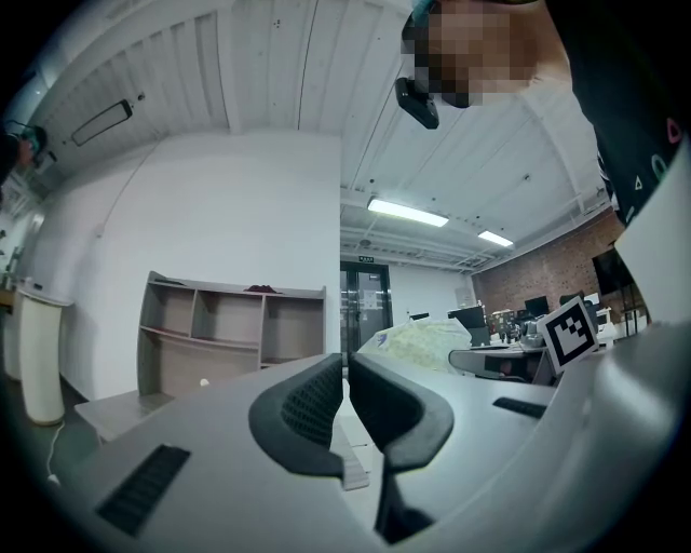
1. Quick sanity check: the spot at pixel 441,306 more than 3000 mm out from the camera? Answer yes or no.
yes
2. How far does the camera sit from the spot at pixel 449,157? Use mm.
Approximately 1675 mm.
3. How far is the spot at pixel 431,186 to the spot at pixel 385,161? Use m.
Estimated: 0.903 m.
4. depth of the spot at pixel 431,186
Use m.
I'd say 2.227 m.
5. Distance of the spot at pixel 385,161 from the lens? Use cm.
186.2 cm.
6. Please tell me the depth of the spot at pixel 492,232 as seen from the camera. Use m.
Estimated at 2.796 m.
